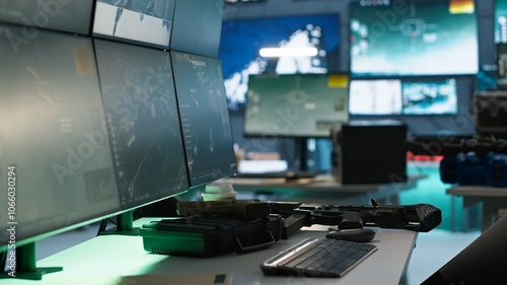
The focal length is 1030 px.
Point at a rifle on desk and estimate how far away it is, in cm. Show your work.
Location: (358, 217)
Edges: (271, 211), (441, 217)
Size in pixels = sqrt((441 - 271)^2 + (217 - 211)^2) = 170 px
True size: about 40.5 cm
Depth = focal length * true size / size in pixels = 1030 * 40.5 / 170 = 245.4 cm
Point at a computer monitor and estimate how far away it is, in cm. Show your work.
Location: (142, 122)
Edges: (126, 45), (156, 199)
Size in pixels = sqrt((156 - 126)^2 + (199 - 45)^2) = 157 px
True size: about 33.5 cm
Depth = focal length * true size / size in pixels = 1030 * 33.5 / 157 = 219.8 cm
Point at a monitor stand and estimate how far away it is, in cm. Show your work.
Location: (121, 225)
Edges: (98, 230), (133, 222)
Size in pixels = sqrt((133 - 98)^2 + (230 - 222)^2) = 36 px
True size: about 8.4 cm
Depth = focal length * true size / size in pixels = 1030 * 8.4 / 36 = 240.3 cm
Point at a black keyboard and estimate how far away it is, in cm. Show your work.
Location: (318, 258)
Edges: (261, 266), (376, 248)
Size in pixels = sqrt((376 - 261)^2 + (266 - 248)^2) = 116 px
True size: about 23.2 cm
Depth = focal length * true size / size in pixels = 1030 * 23.2 / 116 = 206.0 cm
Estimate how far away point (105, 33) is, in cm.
211.7
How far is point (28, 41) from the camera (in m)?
1.865
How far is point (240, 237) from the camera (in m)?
2.186
